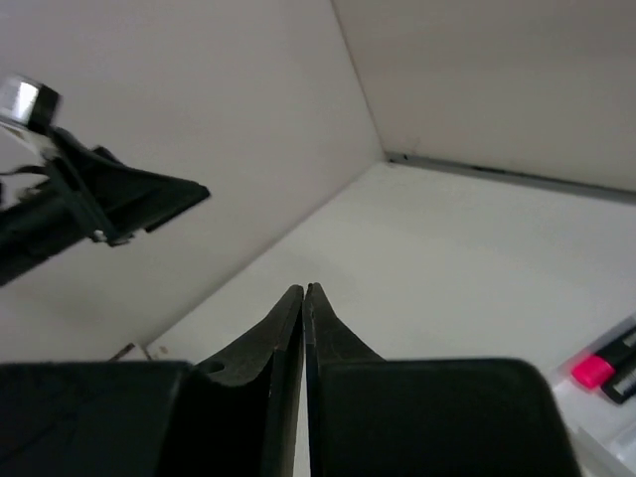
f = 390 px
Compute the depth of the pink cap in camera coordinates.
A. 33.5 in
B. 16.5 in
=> B.
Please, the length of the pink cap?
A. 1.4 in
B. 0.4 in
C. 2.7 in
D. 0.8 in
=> A.
